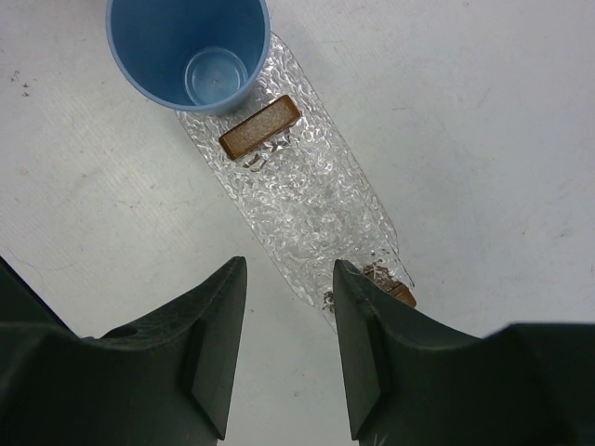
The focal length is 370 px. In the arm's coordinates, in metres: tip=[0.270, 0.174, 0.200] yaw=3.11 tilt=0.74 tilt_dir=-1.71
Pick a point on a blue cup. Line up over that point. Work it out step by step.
Blue cup: pixel (192, 55)
Going straight down, the gripper lands at: (271, 214)
Error right in the picture ≈ -0.067 m
Error up in the picture ≈ 0.139 m
Picture right, in the arm's axes = (cos(yaw), sin(yaw)) = (cos(3.11), sin(3.11)) = (-1.000, 0.032)
Picture up, in the arm's axes = (-sin(yaw), cos(yaw)) = (-0.032, -1.000)
Move = error right × picture right + error up × picture up = -0.067 × (-1.000, 0.032) + 0.139 × (-0.032, -1.000) = (0.063, -0.141) m
New position = tip + move = (0.270, 0.174) + (0.063, -0.141) = (0.333, 0.033) m
Distance to move = √(0.063² + (-0.141)²) = 0.154 m
Lined up before the move (within 0.02 m)? 0.154 ≥ 0.02, so no
